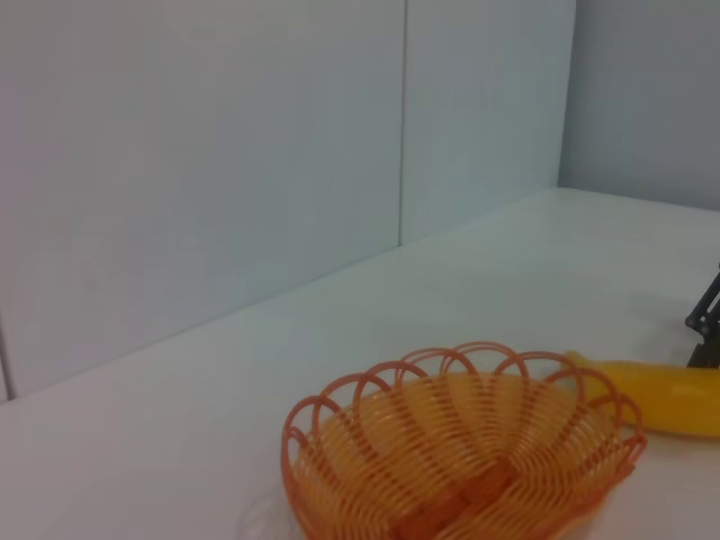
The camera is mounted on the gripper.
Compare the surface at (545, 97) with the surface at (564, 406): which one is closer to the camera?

The surface at (564, 406).

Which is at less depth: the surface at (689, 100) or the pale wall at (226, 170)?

The pale wall at (226, 170).

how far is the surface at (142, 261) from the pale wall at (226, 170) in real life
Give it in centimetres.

8.9 cm.

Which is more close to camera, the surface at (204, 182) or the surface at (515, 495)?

The surface at (515, 495).

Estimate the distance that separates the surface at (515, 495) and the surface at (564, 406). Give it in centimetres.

5.8 cm.

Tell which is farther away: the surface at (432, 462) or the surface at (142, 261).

The surface at (142, 261).

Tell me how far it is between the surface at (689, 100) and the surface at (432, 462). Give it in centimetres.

67.8 cm.

